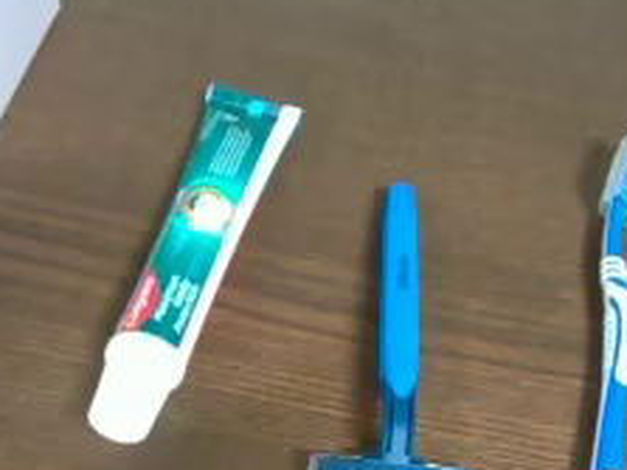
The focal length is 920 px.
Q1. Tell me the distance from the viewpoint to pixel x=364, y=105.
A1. around 34.7 centimeters

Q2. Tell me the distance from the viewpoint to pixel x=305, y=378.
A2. around 26.1 centimeters

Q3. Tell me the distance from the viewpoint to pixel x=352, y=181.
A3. around 31.9 centimeters

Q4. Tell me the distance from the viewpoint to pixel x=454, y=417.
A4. around 25.6 centimeters

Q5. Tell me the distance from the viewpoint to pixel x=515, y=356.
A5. around 27.4 centimeters

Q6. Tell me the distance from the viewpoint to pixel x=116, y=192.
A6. around 30.3 centimeters

